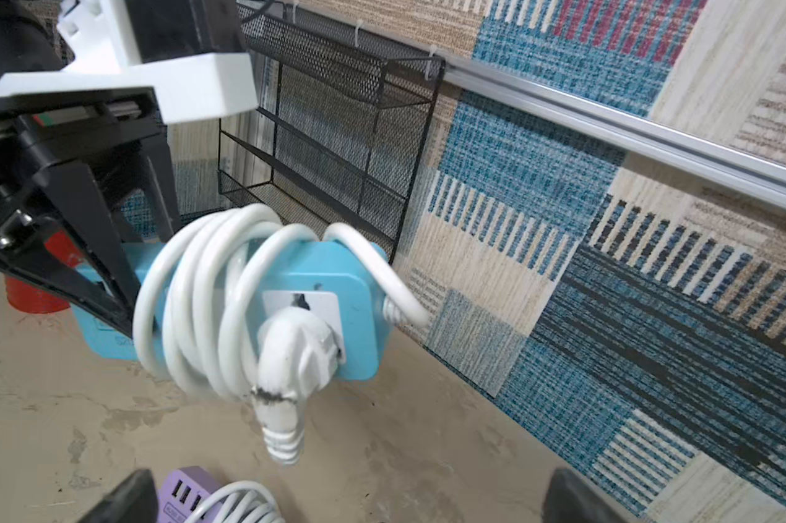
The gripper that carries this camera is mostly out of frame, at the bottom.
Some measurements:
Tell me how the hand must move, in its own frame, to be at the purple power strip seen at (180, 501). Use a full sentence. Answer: The gripper should go 15 cm to the left, 24 cm down and 17 cm forward.
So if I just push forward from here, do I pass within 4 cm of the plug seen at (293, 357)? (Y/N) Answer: Y.
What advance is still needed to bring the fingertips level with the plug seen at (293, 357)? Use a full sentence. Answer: The along-axis distance from the fingertips to the plug seen at (293, 357) works out to 7 cm.
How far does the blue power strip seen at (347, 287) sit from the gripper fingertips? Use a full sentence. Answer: The blue power strip seen at (347, 287) sits 8 cm from the gripper's fingertips.
